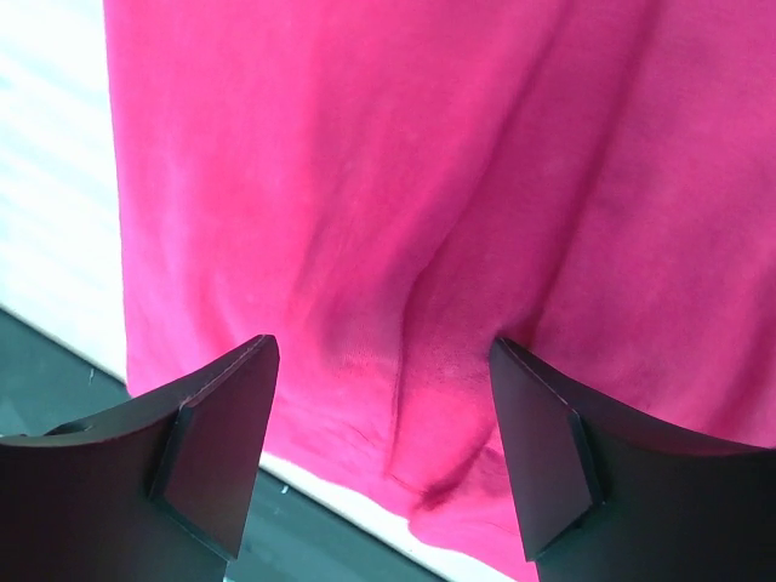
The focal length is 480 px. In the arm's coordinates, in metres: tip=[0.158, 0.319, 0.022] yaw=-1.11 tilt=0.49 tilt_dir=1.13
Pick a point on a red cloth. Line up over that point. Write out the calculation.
Red cloth: at (386, 184)
Going straight down, the gripper lands at: (381, 346)
Offset right in the picture ≈ -0.001 m
Offset up in the picture ≈ 0.051 m
Picture right, in the arm's axes = (cos(yaw), sin(yaw)) = (cos(-1.11), sin(-1.11)) = (0.445, -0.896)
Picture up, in the arm's axes = (-sin(yaw), cos(yaw)) = (0.896, 0.445)
Move = offset right × picture right + offset up × picture up = -0.001 × (0.445, -0.896) + 0.051 × (0.896, 0.445) = (0.045, 0.024) m
Goal = tip + move = (0.158, 0.319) + (0.045, 0.024) = (0.203, 0.343) m
Length of the move = √(0.045² + 0.024²) = 0.051 m
Lined up to begin with (within 0.02 m)? 0.051 ≥ 0.02, so no
